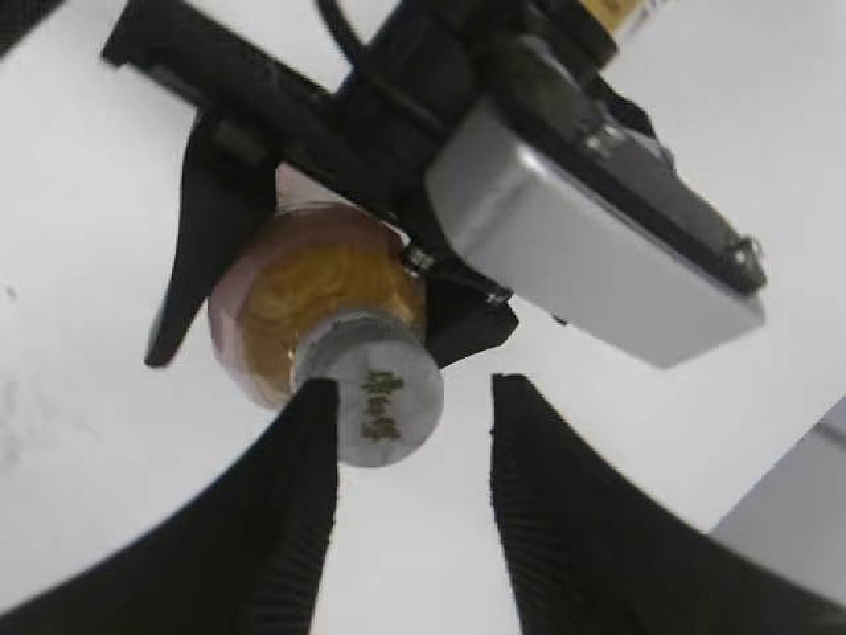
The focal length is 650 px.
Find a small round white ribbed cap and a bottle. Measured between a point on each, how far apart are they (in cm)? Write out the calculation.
Small round white ribbed cap: at (389, 380), depth ≈ 13.8 cm
Bottle: at (319, 300), depth ≈ 16.9 cm
Gap in the image plane ≈ 2.6 cm
Depth gap = 16.9 - 13.8 = 3.1 cm
Total distance = √(gap in the image plane² + depth gap²) = √(2.6² + 3.1²) = 4.0 cm
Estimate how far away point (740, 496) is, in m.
0.515
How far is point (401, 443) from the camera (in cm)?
14.4
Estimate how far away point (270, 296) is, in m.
0.172
